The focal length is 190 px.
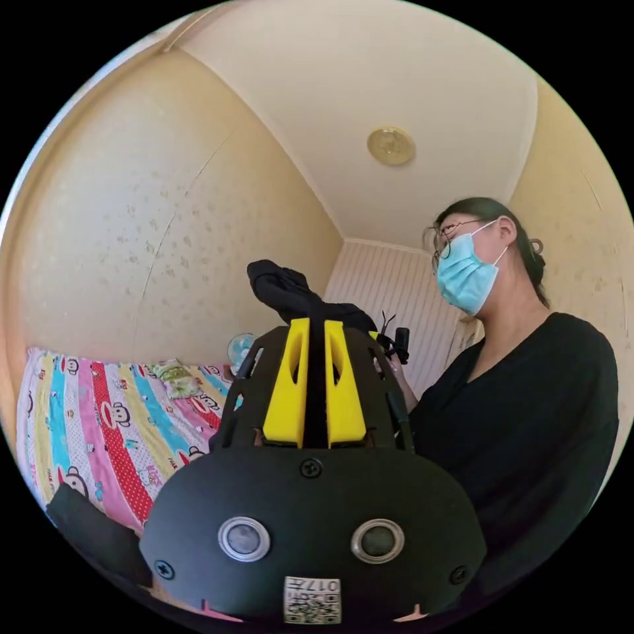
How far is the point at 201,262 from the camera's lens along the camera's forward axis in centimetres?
123.6

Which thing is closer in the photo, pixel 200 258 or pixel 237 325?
pixel 200 258

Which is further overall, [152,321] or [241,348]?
[241,348]

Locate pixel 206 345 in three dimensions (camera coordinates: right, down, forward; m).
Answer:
(-1.052, 0.207, 1.528)

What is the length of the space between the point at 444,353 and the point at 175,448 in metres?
2.977

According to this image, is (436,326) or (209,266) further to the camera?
(436,326)

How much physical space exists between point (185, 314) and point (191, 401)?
2.251 ft

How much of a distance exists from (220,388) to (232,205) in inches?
59.51

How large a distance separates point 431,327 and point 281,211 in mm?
2459

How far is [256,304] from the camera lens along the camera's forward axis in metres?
1.903

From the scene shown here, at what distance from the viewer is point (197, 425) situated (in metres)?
0.839

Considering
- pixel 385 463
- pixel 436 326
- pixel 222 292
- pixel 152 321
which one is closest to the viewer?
pixel 385 463

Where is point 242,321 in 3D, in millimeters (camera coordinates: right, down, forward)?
(-802, -21, 1833)

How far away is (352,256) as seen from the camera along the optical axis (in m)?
3.039

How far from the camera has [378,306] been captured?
108.49 inches

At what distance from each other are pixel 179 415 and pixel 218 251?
1.237m

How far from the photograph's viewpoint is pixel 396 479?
4.3 centimetres

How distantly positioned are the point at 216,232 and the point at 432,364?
2960 mm

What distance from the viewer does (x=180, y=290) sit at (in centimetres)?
116.3

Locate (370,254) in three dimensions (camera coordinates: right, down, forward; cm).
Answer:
(83.9, -114.9, 293.0)

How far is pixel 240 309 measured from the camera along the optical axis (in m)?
1.750

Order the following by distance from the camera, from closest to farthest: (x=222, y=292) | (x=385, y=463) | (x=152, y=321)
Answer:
(x=385, y=463) < (x=152, y=321) < (x=222, y=292)

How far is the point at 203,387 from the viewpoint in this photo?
48.61 inches
